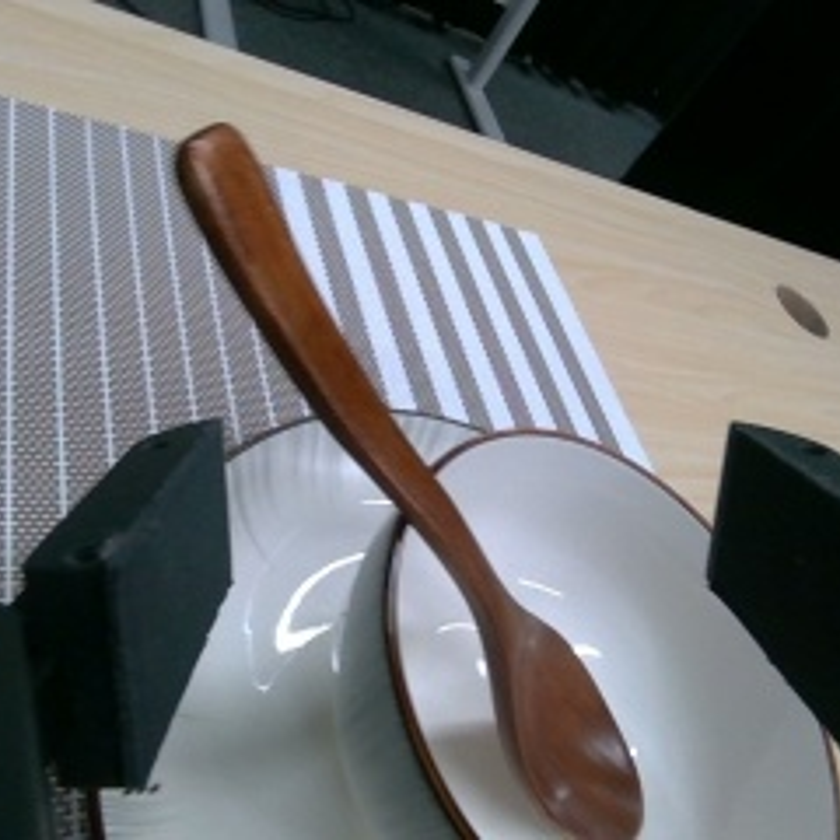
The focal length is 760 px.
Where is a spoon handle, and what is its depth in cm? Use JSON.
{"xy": [222, 183], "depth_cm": 11.7}
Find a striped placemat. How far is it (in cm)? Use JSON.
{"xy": [15, 323], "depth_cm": 22.3}
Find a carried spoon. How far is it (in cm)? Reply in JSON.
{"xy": [558, 726], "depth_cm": 17.6}
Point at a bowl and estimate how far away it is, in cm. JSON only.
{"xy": [593, 537], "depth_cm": 20.4}
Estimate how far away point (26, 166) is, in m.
0.262
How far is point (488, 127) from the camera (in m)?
2.037
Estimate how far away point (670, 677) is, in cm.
20.2
